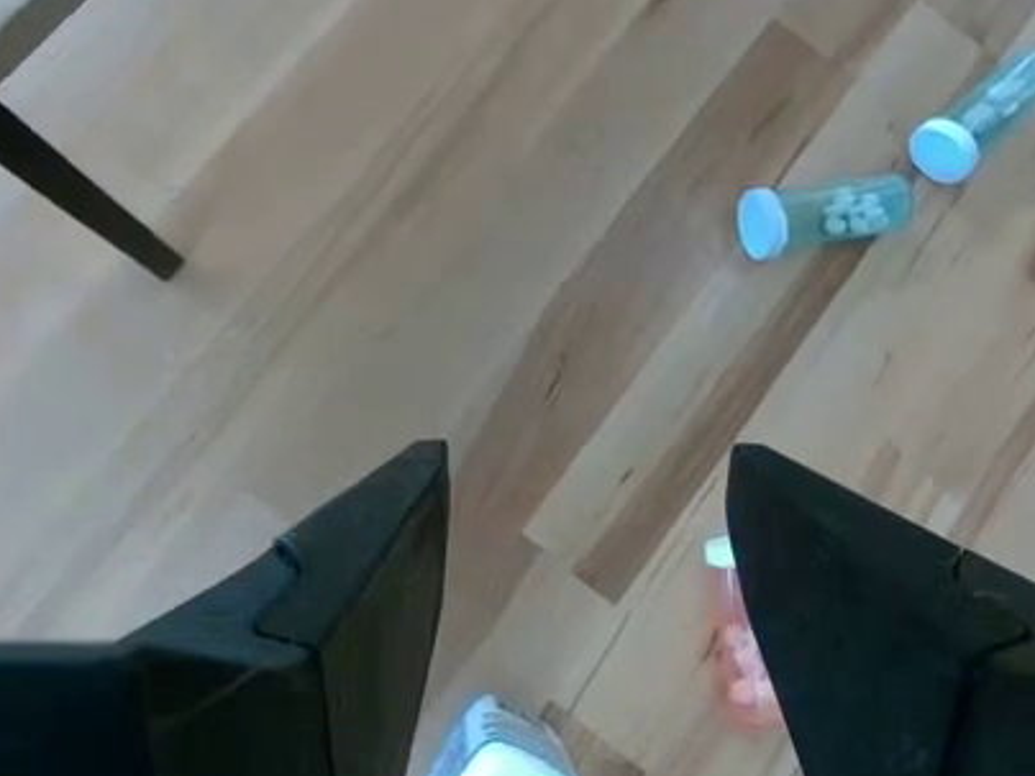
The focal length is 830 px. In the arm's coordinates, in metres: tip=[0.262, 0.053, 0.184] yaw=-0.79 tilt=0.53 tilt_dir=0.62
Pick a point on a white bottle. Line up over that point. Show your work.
White bottle: at (503, 754)
Where the gripper would land: (507, 488)
Offset right in the image ≈ -0.005 m
Offset up in the image ≈ -0.074 m
Image right, in the arm's axes = (cos(yaw), sin(yaw)) = (cos(-0.79), sin(-0.79)) = (0.704, -0.710)
Image up, in the arm's axes = (-sin(yaw), cos(yaw)) = (0.710, 0.704)
Move = offset right × image right + offset up × image up = -0.005 × (0.704, -0.710) + (-0.074) × (0.710, 0.704) = (-0.056, -0.049) m
Goal = tip + move = (0.262, 0.053) + (-0.056, -0.049) = (0.206, 0.004) m
Length of the move = √((-0.056)² + (-0.049)²) = 0.074 m
Lined up before the move (within 0.02 m)? 0.074 ≥ 0.02, so no
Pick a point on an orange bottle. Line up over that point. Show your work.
Orange bottle: at (741, 674)
Where the gripper would land: (507, 488)
Offset right in the image ≈ 0.084 m
Offset up in the image ≈ -0.067 m
Image right, in the arm's axes = (cos(yaw), sin(yaw)) = (cos(-0.79), sin(-0.79)) = (0.704, -0.710)
Image up, in the arm's axes = (-sin(yaw), cos(yaw)) = (0.710, 0.704)
Move = offset right × image right + offset up × image up = 0.084 × (0.704, -0.710) + (-0.067) × (0.710, 0.704) = (0.012, -0.107) m
Goal = tip + move = (0.262, 0.053) + (0.012, -0.107) = (0.274, -0.054) m
Length of the move = √(0.012² + (-0.107)²) = 0.108 m
Lined up before the move (within 0.02 m)? 0.108 ≥ 0.02, so no
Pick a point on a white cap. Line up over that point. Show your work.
White cap: at (946, 152)
Where the gripper would land: (507, 488)
Offset right in the image ≈ 0.171 m
Offset up in the image ≈ 0.127 m
Image right, in the arm's axes = (cos(yaw), sin(yaw)) = (cos(-0.79), sin(-0.79)) = (0.704, -0.710)
Image up, in the arm's axes = (-sin(yaw), cos(yaw)) = (0.710, 0.704)
Move = offset right × image right + offset up × image up = 0.171 × (0.704, -0.710) + 0.127 × (0.710, 0.704) = (0.211, -0.032) m
Goal = tip + move = (0.262, 0.053) + (0.211, -0.032) = (0.473, 0.021) m
Length of the move = √(0.211² + (-0.032)²) = 0.213 m
Lined up before the move (within 0.02 m)? 0.213 ≥ 0.02, so no
